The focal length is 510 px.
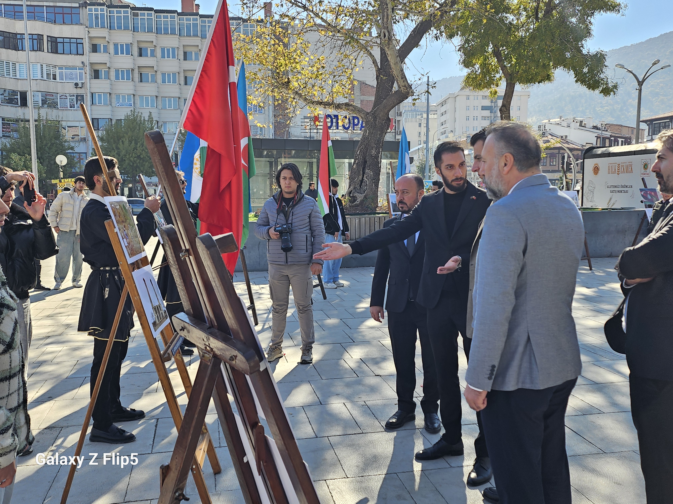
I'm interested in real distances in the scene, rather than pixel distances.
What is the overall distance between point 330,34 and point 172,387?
14.8 meters

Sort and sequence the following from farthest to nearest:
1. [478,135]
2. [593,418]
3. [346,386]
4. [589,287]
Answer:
[589,287] > [346,386] > [593,418] > [478,135]

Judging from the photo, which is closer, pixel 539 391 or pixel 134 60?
pixel 539 391

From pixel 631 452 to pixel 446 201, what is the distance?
213 cm

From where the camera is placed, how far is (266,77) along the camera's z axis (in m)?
16.2

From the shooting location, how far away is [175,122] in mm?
57438

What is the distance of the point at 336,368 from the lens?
5285mm

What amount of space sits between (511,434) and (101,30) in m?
62.5

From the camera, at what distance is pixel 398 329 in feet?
13.7

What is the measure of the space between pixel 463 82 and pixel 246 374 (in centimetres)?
2164

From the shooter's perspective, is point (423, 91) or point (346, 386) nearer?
point (346, 386)

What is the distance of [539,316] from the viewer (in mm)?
2094

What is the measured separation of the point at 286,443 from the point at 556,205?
4.75ft

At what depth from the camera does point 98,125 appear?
54.4 meters

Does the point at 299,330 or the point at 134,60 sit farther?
the point at 134,60

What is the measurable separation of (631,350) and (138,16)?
209ft

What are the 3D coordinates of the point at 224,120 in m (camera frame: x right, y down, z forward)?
(-0.94, -1.10, 4.27)

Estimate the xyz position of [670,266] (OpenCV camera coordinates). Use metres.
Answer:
(1.48, 0.06, 2.26)

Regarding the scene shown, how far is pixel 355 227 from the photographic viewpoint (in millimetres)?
13047

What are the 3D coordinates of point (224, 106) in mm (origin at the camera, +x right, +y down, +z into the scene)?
(-938, -1218, 4262)

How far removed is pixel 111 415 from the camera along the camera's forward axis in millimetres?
3855

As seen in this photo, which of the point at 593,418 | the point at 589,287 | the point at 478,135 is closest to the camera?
the point at 478,135

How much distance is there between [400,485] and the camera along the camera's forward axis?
10.3 feet
